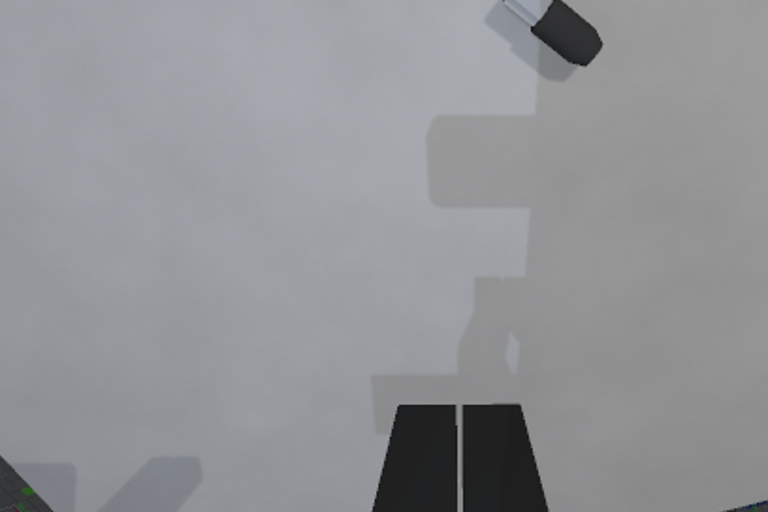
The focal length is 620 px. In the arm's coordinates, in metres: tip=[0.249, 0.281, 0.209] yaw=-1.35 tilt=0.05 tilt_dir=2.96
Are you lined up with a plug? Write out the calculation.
Plug: at (554, 23)
Where the gripper would land: (465, 143)
Offset right in the picture ≈ 0.034 m
Offset up in the picture ≈ 0.051 m
Picture right, in the arm's axes = (cos(yaw), sin(yaw)) = (cos(-1.35), sin(-1.35)) = (0.219, -0.976)
Picture up, in the arm's axes = (-sin(yaw), cos(yaw)) = (0.976, 0.219)
Move = offset right × picture right + offset up × picture up = 0.034 × (0.219, -0.976) + 0.051 × (0.976, 0.219) = (0.057, -0.022) m
New position = tip + move = (0.249, 0.281) + (0.057, -0.022) = (0.306, 0.259) m
Length of the move = √(0.057² + (-0.022)²) = 0.061 m
Lined up (within 0.02 m)? 0.061 ≥ 0.02, so no
